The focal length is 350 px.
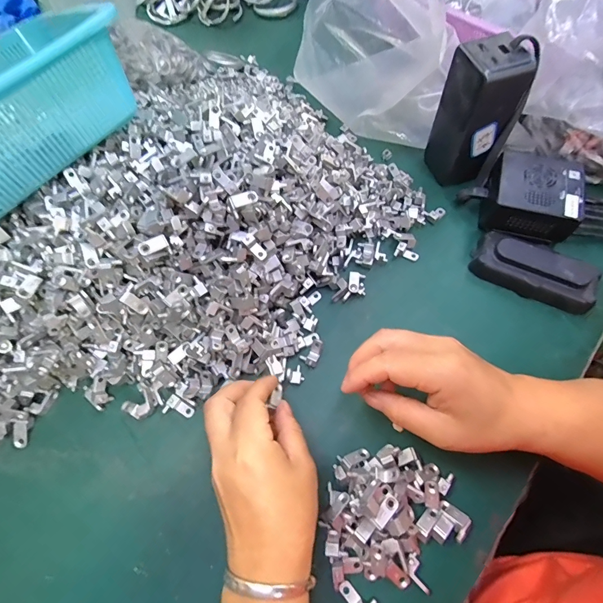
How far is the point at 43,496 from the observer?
298 millimetres

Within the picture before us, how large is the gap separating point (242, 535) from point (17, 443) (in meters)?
0.227

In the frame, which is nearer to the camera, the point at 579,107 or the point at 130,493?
the point at 130,493

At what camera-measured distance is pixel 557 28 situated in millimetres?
300

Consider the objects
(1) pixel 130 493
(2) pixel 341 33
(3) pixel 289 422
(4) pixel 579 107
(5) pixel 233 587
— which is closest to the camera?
(5) pixel 233 587

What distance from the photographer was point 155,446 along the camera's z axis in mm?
306

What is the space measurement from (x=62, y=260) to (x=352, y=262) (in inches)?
10.00

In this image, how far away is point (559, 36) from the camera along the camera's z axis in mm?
295

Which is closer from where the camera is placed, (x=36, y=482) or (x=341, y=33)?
(x=36, y=482)

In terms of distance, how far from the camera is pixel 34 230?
11.03 inches

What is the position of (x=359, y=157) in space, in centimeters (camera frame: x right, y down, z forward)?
(6.6, -16.4, 39.6)

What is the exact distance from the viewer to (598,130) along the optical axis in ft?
1.065

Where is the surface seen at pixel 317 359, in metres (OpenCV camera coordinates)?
(0.015, 0.052, 0.320)

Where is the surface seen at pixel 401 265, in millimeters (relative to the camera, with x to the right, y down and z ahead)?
(104, -37, 361)

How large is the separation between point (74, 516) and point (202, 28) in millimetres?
670

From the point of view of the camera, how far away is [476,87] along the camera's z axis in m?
0.292

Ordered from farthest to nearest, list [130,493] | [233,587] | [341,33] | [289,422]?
[341,33] > [130,493] > [289,422] > [233,587]

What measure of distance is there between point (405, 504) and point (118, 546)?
224 mm

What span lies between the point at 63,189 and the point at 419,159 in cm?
36.8

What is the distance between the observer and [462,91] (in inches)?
12.16

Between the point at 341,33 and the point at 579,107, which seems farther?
the point at 341,33

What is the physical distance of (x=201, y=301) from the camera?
312 millimetres
